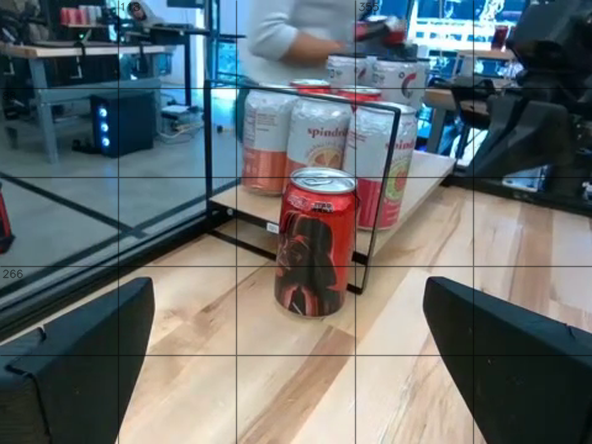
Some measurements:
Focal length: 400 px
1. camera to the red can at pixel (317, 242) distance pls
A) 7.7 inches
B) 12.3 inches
B
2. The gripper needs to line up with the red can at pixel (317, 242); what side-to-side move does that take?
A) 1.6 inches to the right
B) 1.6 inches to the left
A
